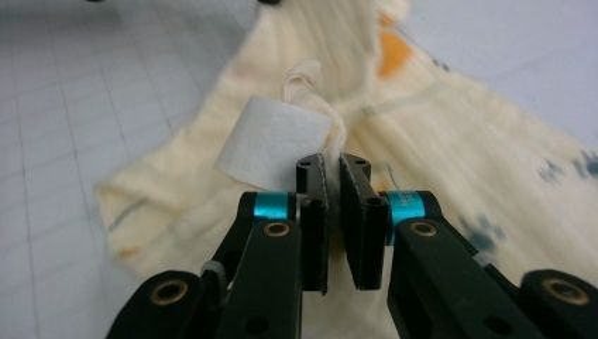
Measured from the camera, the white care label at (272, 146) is 5.6in away.
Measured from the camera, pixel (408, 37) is 8.7in away.
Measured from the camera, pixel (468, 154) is 6.5in away.
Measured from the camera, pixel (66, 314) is 4.6in away.
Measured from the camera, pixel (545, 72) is 8.1in away.
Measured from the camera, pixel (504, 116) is 7.2in away.
